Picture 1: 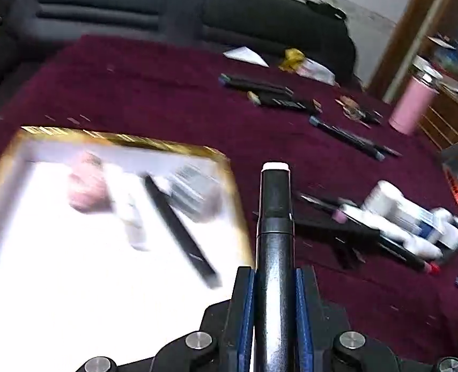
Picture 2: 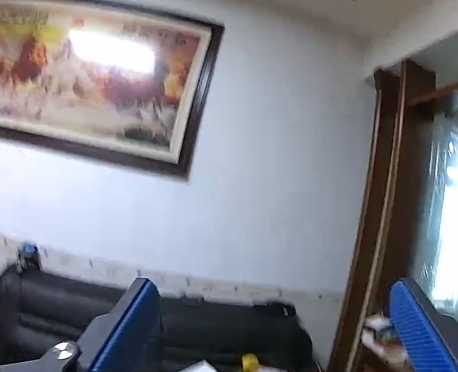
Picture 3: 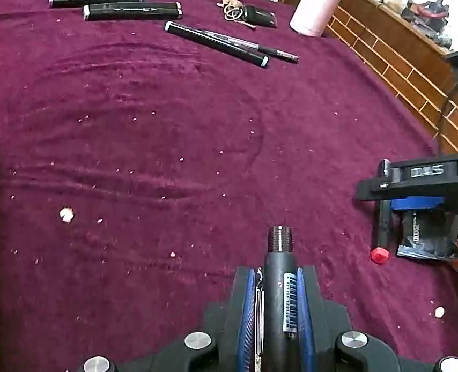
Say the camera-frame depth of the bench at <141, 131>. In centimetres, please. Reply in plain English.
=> The z-distance from the camera to the bench at <141, 131> is 26.6cm.
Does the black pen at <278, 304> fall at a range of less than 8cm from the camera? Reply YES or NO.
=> NO.
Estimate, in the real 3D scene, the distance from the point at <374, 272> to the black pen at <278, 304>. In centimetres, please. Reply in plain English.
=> The straight-line distance between the point at <374, 272> and the black pen at <278, 304> is 17.0cm.
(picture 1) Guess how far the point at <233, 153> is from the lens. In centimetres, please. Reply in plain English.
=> The distance between the camera and the point at <233, 153> comes out to 44.7cm.
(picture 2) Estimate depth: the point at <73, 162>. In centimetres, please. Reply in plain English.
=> The z-distance from the camera to the point at <73, 162> is 172.0cm.
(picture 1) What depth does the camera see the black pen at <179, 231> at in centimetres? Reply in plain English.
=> The camera sees the black pen at <179, 231> at a depth of 29.5cm.
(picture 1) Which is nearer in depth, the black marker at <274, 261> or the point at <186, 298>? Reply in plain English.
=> The nearer to the camera, of the black marker at <274, 261> and the point at <186, 298>, is the black marker at <274, 261>.
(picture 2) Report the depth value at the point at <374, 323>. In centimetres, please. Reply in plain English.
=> The estimated depth of the point at <374, 323> from the camera is 134.2cm.
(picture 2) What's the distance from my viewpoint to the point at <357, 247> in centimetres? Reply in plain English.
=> Looking through the camera, the point at <357, 247> is about 183.6cm away.
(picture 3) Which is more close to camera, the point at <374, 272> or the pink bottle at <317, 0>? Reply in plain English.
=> The nearer to the camera, of the point at <374, 272> and the pink bottle at <317, 0>, is the point at <374, 272>.
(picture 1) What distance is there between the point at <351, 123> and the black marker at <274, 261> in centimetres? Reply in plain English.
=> A straight line from the point at <351, 123> to the black marker at <274, 261> would be 61.4cm long.
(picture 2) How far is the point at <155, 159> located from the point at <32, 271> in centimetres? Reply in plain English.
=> The segment joining the point at <155, 159> and the point at <32, 271> has a length of 95.3cm.
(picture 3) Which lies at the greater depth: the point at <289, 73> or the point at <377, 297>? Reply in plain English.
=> Given the point at <289, 73> and the point at <377, 297>, the farther one from the lens is the point at <289, 73>.
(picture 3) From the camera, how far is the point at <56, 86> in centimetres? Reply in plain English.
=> The camera sees the point at <56, 86> at a depth of 27.1cm.
